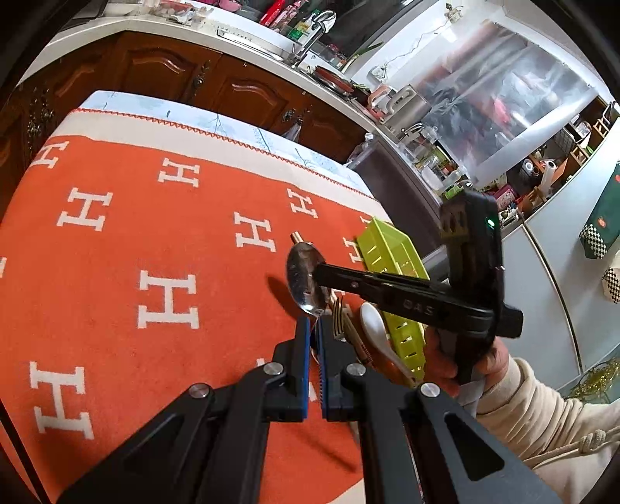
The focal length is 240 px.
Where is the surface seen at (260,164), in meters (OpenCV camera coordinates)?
(-0.071, -0.145, 0.326)

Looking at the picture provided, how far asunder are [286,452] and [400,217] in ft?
2.84

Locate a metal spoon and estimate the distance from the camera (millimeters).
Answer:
[300,279], 217 millimeters

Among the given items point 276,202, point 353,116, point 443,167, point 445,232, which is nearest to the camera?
point 445,232

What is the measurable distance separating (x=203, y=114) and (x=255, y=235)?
10.76 inches

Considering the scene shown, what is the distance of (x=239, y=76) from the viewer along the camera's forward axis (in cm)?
56.8

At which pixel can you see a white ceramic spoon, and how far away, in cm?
(372, 326), 26.5 cm

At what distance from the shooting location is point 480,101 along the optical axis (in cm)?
78.0

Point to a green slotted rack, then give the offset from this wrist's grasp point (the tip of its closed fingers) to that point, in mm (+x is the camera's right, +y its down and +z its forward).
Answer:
(391, 264), offset (114, -33, 182)

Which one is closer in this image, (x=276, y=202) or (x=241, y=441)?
(x=241, y=441)

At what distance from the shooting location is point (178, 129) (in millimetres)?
255

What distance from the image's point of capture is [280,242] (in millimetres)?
260

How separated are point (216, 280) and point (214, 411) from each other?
0.448 feet

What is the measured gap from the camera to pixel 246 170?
0.30 m

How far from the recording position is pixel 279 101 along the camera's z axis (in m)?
0.70

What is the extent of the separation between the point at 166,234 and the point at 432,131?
111.8 centimetres

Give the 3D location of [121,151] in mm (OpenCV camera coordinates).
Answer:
(-204, -122, 177)

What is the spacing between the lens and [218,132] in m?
0.32

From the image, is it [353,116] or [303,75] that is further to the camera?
[353,116]

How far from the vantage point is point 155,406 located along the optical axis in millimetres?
104
